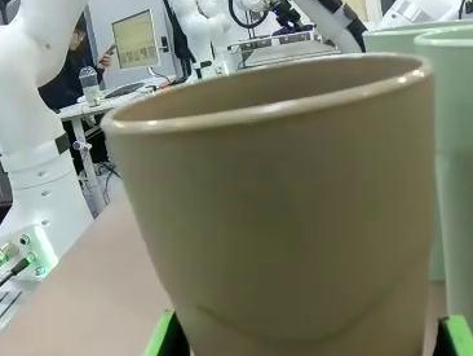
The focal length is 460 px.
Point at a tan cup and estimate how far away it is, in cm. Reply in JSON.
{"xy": [281, 181], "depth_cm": 7.4}
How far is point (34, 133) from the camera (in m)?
0.626
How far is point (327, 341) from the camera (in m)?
0.091
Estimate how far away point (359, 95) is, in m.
0.073
